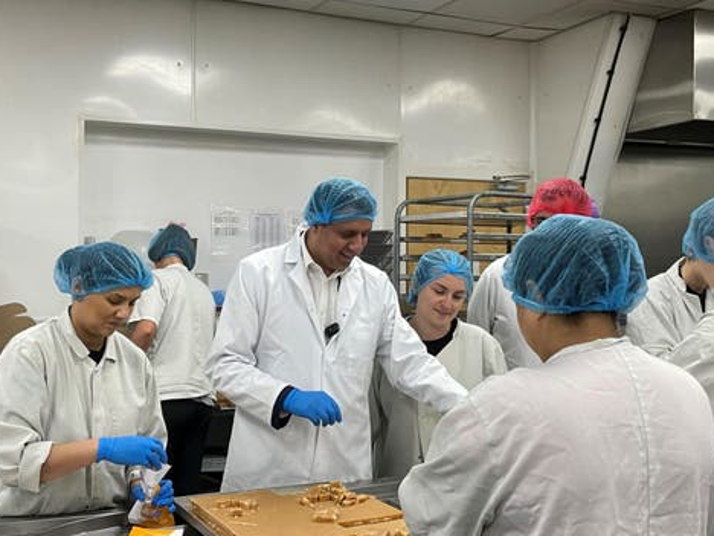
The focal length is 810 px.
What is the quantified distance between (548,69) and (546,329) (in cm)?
402

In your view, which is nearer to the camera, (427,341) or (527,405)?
(527,405)

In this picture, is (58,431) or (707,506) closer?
(707,506)

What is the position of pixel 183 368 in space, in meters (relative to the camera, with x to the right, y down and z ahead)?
(-0.72, 0.42, 3.34)

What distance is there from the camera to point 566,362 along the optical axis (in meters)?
1.12

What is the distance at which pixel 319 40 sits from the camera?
4.41 metres

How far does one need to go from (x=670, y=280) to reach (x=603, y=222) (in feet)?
5.06

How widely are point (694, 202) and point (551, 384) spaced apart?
435cm

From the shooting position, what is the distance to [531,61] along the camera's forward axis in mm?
5012

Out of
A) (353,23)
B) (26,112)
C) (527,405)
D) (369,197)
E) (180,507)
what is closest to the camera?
(527,405)

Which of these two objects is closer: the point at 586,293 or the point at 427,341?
the point at 586,293

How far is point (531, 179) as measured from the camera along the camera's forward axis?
4.99m

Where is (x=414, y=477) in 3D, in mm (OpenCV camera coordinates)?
(82, 301, 1167)

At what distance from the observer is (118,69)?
3.94 meters

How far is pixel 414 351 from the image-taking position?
2.23 m

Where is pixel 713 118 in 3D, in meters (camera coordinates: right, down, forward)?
(1.85, -0.77, 4.30)

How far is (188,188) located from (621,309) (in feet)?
10.9

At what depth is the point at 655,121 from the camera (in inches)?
176

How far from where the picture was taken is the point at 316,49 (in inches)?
173

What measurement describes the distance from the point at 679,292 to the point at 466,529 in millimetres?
1735

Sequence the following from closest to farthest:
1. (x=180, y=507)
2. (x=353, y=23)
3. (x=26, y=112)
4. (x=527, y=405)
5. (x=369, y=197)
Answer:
(x=527, y=405)
(x=180, y=507)
(x=369, y=197)
(x=26, y=112)
(x=353, y=23)

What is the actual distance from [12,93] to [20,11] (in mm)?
380

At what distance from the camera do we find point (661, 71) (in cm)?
448
